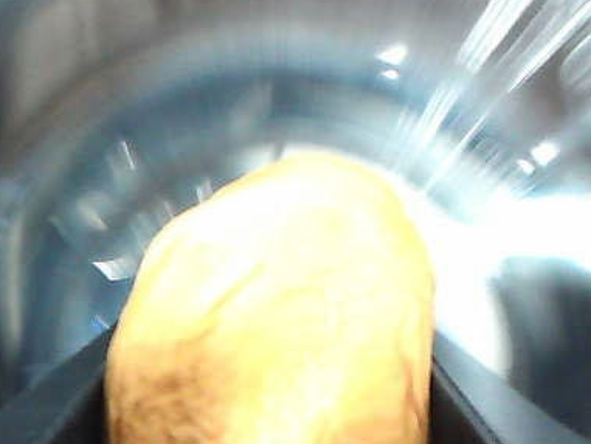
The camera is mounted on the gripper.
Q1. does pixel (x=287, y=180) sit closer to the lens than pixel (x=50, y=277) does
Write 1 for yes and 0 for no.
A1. 1

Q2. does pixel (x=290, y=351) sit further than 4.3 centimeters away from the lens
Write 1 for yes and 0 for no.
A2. 1

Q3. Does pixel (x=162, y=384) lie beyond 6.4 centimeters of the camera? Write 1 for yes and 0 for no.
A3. 1

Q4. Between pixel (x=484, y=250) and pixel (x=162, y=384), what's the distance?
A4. 13.5 centimeters

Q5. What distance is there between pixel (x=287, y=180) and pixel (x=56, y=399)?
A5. 4.4 centimeters

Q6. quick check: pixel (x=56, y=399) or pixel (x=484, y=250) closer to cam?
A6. pixel (x=56, y=399)

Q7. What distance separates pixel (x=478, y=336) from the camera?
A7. 20.3 centimeters

